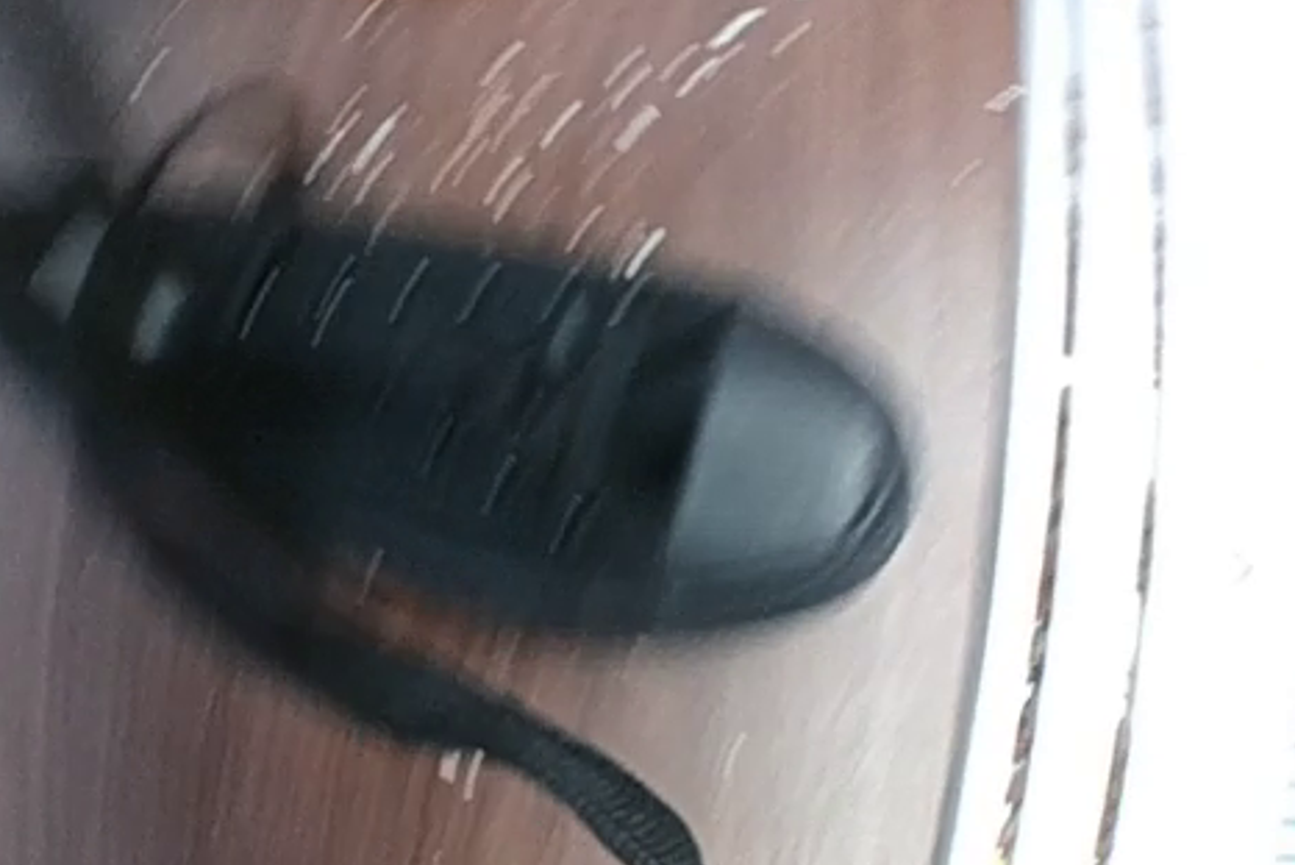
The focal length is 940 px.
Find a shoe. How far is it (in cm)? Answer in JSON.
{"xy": [573, 449], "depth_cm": 18.9}
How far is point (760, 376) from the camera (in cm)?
19.3
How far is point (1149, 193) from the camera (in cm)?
25.8
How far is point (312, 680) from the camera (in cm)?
22.2
